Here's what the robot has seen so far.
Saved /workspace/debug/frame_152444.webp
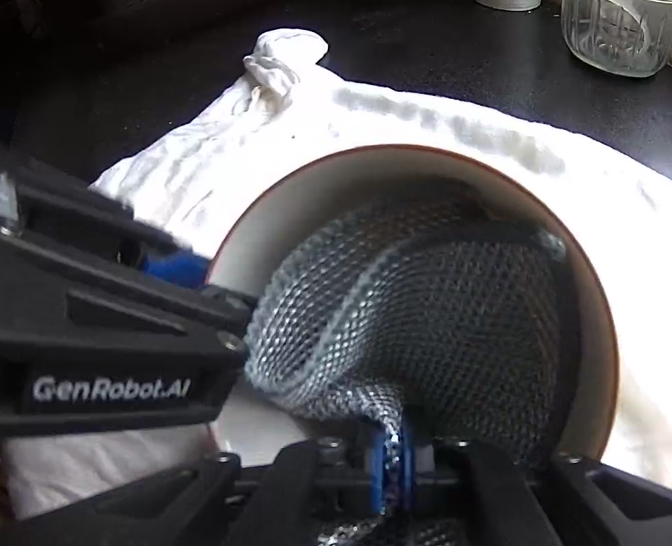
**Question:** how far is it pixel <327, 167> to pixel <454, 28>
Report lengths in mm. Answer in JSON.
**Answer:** {"answer_mm": 341}

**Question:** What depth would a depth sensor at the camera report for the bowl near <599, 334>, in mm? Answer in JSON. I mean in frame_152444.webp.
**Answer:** {"answer_mm": 98}

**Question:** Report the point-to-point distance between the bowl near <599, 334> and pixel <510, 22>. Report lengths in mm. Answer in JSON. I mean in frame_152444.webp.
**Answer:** {"answer_mm": 392}

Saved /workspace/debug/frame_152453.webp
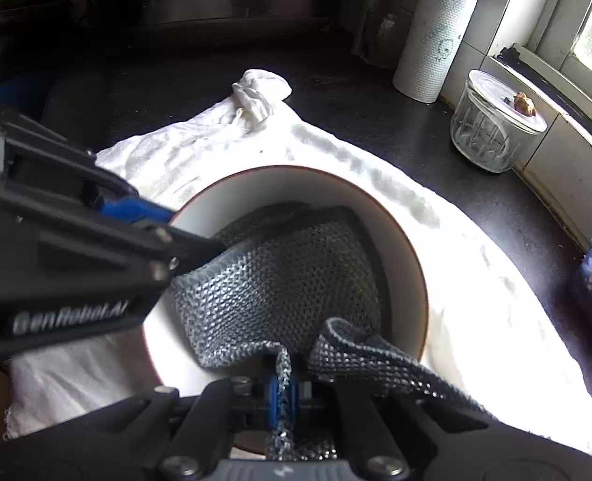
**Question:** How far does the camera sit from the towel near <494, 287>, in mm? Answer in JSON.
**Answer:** {"answer_mm": 238}

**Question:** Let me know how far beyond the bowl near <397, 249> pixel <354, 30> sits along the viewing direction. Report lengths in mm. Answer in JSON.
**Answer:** {"answer_mm": 384}

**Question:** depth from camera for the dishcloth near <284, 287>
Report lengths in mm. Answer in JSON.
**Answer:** {"answer_mm": 137}

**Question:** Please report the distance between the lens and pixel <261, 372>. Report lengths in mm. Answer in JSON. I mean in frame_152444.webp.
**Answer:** {"answer_mm": 130}

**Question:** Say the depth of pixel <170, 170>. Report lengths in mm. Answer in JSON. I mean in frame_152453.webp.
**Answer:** {"answer_mm": 249}

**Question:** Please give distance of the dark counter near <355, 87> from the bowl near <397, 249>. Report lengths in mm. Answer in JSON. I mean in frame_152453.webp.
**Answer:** {"answer_mm": 365}

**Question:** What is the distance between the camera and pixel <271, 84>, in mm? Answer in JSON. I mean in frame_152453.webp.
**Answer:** {"answer_mm": 345}

